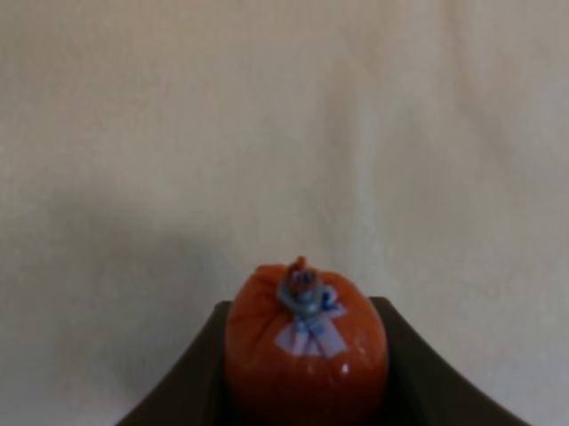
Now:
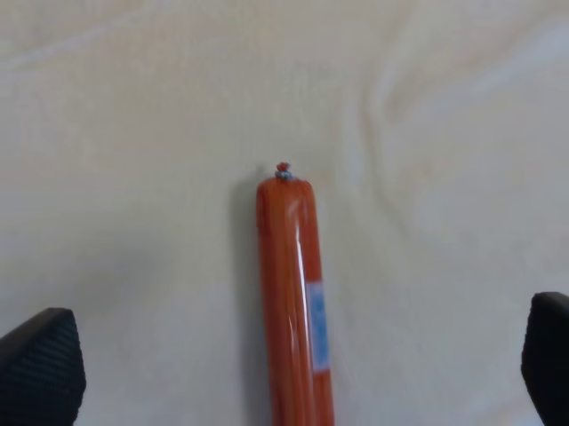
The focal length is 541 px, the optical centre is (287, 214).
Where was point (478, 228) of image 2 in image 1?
out of view
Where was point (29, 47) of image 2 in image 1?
out of view
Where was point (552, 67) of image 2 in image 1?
out of view
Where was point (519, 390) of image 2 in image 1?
out of view
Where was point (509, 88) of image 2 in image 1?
out of view
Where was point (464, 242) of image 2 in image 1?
out of view
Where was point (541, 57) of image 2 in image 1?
out of view
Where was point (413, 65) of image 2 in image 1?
out of view
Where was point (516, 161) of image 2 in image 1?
out of view
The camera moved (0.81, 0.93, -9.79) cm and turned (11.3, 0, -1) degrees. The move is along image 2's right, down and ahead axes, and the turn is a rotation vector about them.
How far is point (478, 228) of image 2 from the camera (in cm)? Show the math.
Same point in image 1: out of view, so can't triangulate
Estimated depth ≈ 27.3 cm
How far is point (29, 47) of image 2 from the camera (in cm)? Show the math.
Same point in image 1: out of view, so can't triangulate
Estimated depth ≈ 26.1 cm
